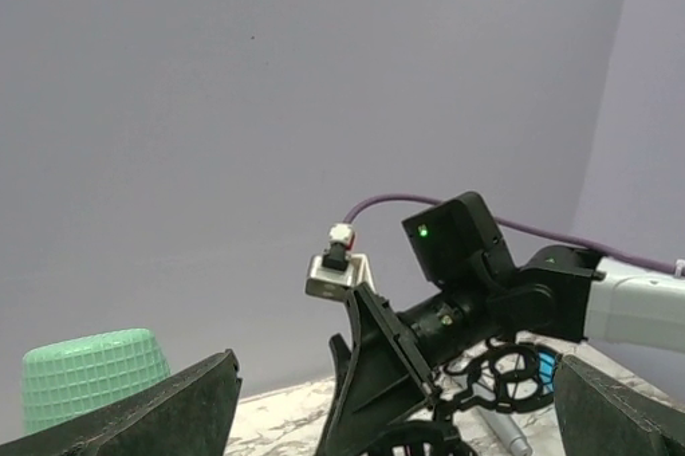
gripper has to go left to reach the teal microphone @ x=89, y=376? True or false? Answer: true
